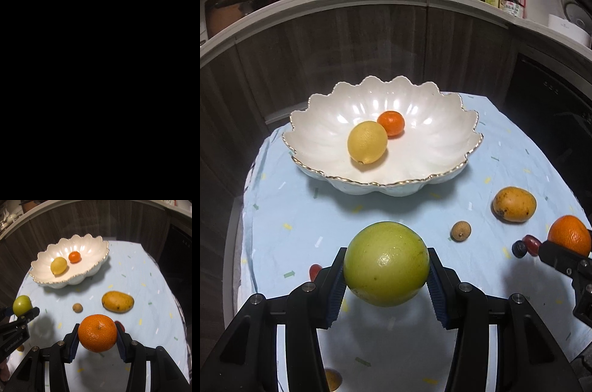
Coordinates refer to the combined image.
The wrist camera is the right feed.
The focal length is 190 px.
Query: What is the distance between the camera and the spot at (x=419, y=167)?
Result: 258 mm
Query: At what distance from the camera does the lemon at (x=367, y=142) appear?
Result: 223 mm
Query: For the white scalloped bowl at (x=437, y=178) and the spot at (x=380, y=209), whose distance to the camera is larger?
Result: The spot at (x=380, y=209)
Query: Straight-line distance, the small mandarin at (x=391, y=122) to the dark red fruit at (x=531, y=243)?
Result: 262 mm
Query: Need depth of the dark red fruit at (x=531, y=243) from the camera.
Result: 183 mm
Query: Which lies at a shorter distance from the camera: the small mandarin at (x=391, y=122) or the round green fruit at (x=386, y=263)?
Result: The round green fruit
